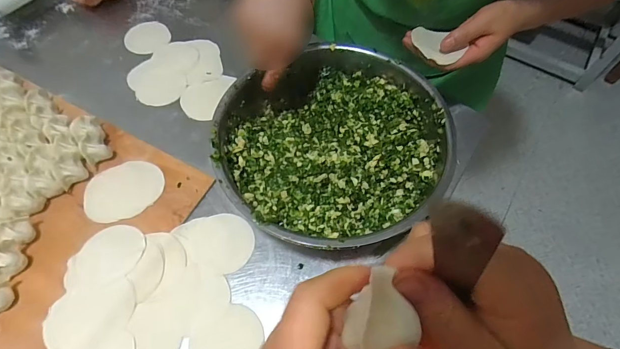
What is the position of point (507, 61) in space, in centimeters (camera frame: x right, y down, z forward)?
(77.0, -43.8, 138.2)

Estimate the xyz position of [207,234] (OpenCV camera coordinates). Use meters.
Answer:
(-0.128, 0.075, 0.449)

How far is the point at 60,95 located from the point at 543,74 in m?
1.584

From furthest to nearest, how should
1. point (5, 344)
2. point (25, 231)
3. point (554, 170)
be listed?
point (554, 170)
point (25, 231)
point (5, 344)

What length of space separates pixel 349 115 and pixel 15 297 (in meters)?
0.445

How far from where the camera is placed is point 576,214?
1.132 meters

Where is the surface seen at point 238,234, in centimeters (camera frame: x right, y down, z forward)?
(-9.0, 7.6, 45.1)

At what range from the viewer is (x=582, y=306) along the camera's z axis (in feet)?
3.238

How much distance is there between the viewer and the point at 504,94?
52.11 inches

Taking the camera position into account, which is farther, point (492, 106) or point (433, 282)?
point (492, 106)

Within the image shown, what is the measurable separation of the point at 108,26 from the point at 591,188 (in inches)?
56.10

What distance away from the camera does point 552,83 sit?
1390mm

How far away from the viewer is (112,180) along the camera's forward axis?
480 mm

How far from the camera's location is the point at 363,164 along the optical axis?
447 mm

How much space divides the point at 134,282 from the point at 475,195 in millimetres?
1097

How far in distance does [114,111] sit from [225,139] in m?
0.228

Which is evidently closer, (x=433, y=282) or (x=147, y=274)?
(x=433, y=282)

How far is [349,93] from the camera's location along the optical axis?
49.6 cm

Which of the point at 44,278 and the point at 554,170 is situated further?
the point at 554,170

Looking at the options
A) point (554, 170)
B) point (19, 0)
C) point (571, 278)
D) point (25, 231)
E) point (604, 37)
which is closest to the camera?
point (25, 231)

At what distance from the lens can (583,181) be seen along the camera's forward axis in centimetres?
118.5

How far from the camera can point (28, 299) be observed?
40.8cm

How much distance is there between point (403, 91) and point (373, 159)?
0.360ft
